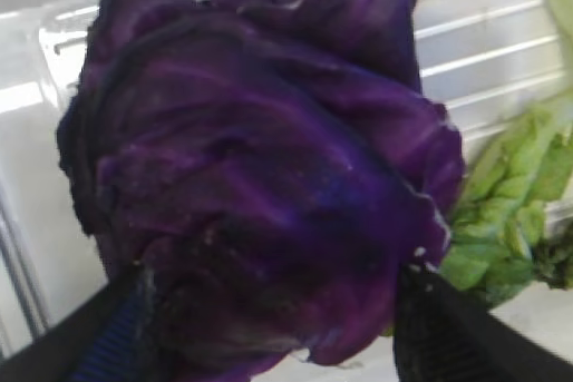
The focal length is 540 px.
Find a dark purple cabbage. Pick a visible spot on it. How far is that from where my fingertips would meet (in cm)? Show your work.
Where the fingertips would meet: pixel (277, 303), depth ≈ 12.1 cm
Dark purple cabbage: pixel (260, 170), depth ≈ 12.8 cm
Forward = object depth − fingertip depth = 12.8 − 12.1 = 0.7 cm
Right of the fingertips ≈ -0.4 cm
Down from the fingertips ≈ -2.9 cm
Total distance = √(forward² + right² + down²) = √(0.7² + (-0.4)² + (-2.9)²) = 3.0 cm
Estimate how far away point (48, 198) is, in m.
0.160
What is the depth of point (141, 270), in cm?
11.2
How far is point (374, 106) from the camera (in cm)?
13.3
